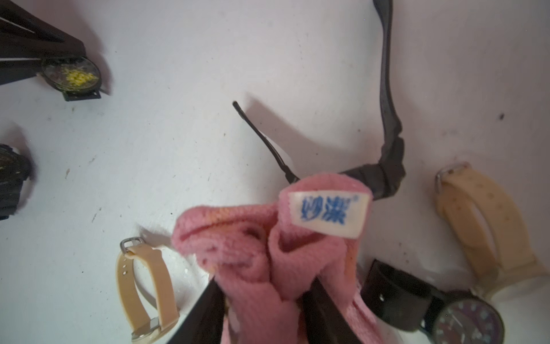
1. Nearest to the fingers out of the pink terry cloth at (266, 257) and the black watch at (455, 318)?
pink terry cloth
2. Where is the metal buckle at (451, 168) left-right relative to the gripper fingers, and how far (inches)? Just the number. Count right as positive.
+4.2
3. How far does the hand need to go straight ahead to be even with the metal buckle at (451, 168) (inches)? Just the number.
1.5
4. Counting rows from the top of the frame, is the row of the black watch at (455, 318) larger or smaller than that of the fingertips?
larger
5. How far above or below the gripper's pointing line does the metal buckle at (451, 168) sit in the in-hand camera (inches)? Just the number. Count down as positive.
-1.5
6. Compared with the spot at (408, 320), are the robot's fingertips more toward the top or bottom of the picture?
top
